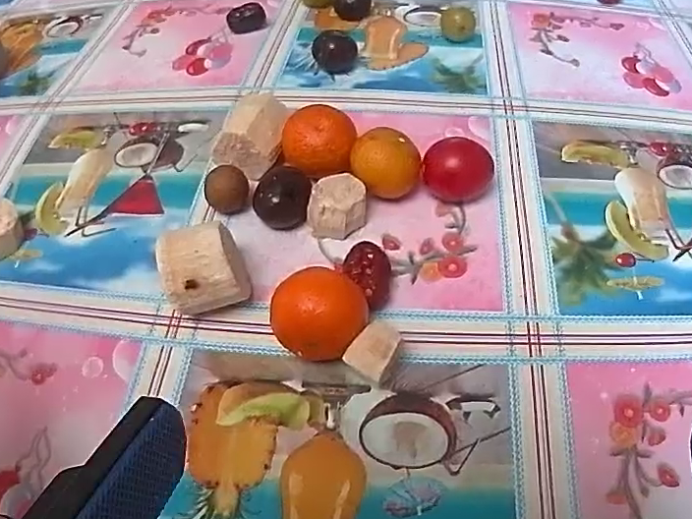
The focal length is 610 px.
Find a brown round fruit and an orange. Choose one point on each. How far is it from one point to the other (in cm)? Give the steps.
Brown round fruit: pixel (223, 185), depth: about 25.7 cm
Orange: pixel (317, 309), depth: about 20.3 cm
Offset in the image plane: about 7.1 cm
Depth offset = 25.7 - 20.3 = 5.4 cm
Distance = sqrt(offset in the image plane^2 + depth offset^2) = sqrt(7.1^2 + 5.4^2) = 8.9 cm
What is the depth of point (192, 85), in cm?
33.9
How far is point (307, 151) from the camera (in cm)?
26.9
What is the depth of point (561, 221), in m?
0.277
